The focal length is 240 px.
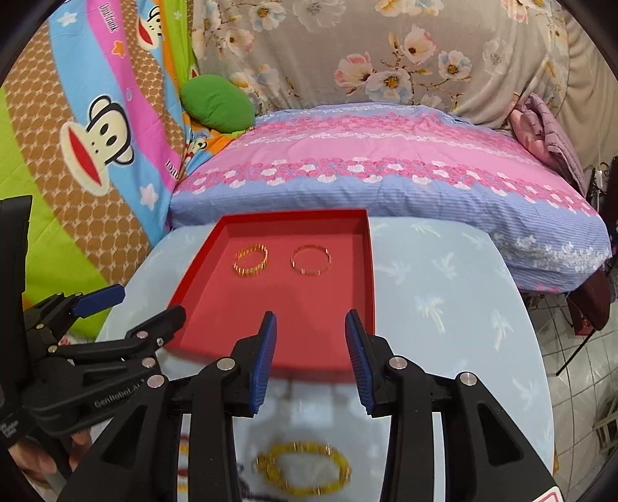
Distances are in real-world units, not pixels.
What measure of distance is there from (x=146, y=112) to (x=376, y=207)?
622mm

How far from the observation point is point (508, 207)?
0.351 m

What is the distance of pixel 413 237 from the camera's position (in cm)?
35.6

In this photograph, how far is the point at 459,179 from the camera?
42.6cm

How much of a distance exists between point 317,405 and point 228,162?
63.7cm

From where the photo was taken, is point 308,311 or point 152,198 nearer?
point 308,311

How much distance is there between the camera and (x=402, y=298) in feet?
0.917

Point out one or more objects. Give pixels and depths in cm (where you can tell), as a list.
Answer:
- shallow red tray (294,216): 37.1 cm
- pink-and-blue flowered cover (386,174): 44.8 cm
- round light-blue table (444,309): 25.7 cm
- yellow beaded bracelet (340,463)

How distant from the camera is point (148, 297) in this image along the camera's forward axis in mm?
338

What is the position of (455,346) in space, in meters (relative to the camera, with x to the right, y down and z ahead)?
(0.163, 0.097, 0.220)

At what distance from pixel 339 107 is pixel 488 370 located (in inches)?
43.97

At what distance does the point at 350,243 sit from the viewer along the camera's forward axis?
0.363 metres

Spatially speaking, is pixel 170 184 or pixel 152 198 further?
pixel 170 184

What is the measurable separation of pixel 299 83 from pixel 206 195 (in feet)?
2.683

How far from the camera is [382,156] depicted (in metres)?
0.525

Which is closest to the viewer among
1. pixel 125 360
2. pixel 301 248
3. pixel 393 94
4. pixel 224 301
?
pixel 125 360

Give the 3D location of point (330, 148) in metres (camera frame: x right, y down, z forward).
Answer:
(0.055, -0.298, 0.591)

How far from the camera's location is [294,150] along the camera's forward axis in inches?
23.94
